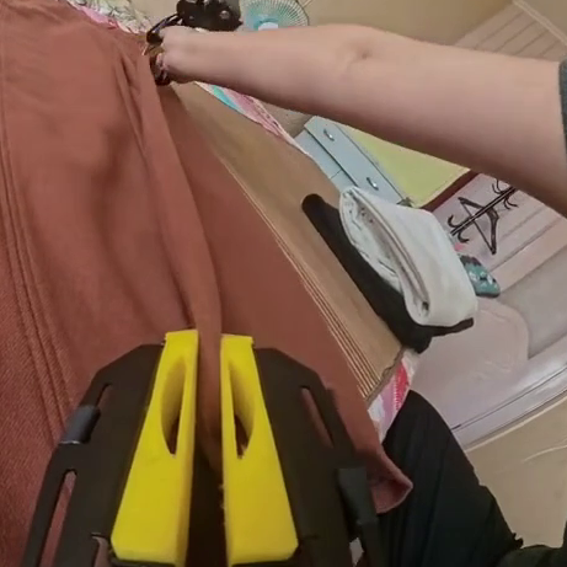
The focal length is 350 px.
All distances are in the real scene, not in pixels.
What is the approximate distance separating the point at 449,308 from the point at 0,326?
830mm

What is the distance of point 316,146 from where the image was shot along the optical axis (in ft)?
9.753

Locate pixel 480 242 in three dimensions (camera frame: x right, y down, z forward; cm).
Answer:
(171.2, -39.4, 282.1)

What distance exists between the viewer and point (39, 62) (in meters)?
0.305

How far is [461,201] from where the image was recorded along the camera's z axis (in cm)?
285.7

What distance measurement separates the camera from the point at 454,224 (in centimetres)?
286.8

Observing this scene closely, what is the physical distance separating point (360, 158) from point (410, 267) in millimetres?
2350

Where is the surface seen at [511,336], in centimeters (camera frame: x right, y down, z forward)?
(205.7, 38.3, 278.0)

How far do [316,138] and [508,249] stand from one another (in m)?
1.891

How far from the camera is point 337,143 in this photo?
290.2cm

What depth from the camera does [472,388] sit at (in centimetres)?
288.1

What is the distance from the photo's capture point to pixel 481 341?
2873mm

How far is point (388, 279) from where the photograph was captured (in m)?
0.773

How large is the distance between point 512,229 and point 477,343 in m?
1.035

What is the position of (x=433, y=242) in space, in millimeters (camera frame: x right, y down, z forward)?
(393, -113, 881)

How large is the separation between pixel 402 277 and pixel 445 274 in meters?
0.157

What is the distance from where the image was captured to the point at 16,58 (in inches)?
10.82
